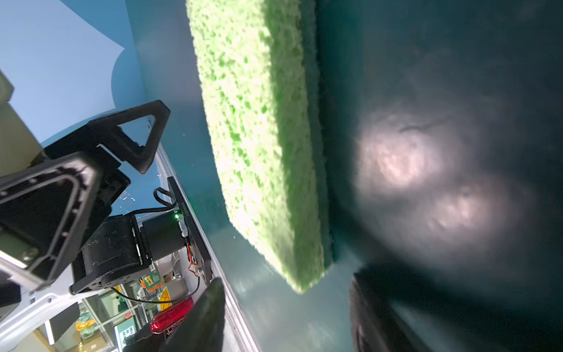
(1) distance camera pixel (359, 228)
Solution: I'd say 3.6 inches.
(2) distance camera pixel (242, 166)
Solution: I'd say 4.2 inches.
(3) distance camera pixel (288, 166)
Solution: I'd say 3.3 inches.
